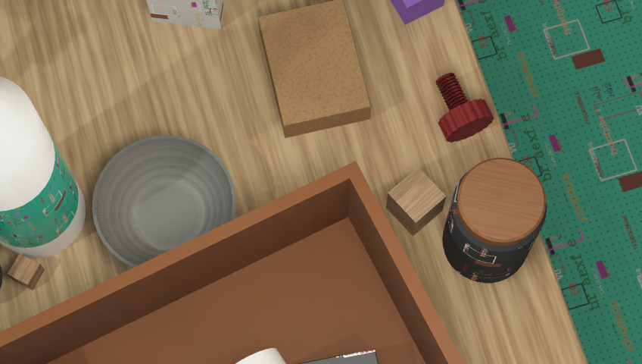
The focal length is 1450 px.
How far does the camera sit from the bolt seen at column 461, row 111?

It's about 1.30 m away.

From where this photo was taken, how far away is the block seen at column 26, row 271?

About 1.29 m.

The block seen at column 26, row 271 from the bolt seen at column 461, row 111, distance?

Straight line: 0.41 m.

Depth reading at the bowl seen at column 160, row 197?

Somewhere near 1.33 m.

